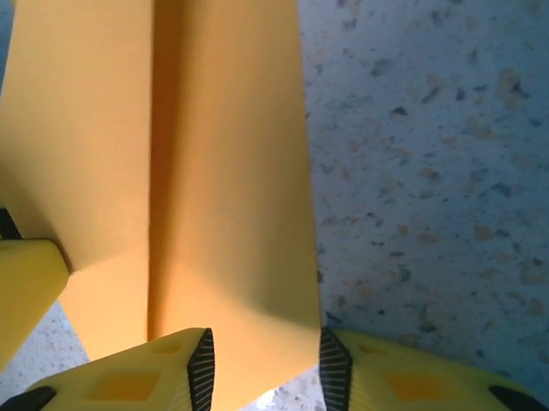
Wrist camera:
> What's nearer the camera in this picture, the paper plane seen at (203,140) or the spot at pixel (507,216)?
The spot at pixel (507,216)
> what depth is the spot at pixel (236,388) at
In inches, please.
4.7 in
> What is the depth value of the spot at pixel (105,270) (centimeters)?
11.8 cm
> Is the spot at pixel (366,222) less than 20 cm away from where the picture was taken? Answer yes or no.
Yes
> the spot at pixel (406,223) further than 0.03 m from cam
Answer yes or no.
Yes
